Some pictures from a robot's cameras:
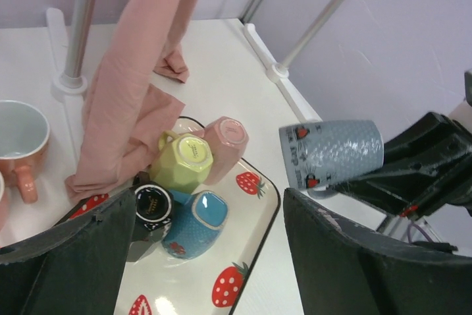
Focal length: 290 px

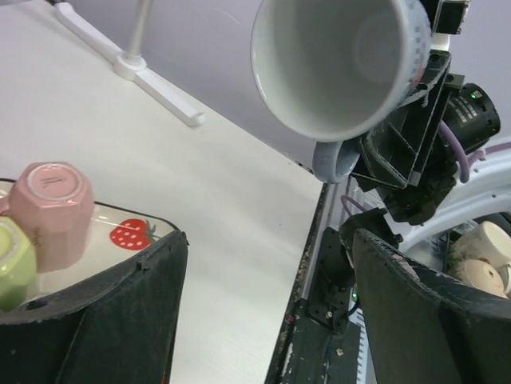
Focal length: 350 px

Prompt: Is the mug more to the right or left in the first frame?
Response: left

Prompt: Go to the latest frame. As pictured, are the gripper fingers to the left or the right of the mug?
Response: right

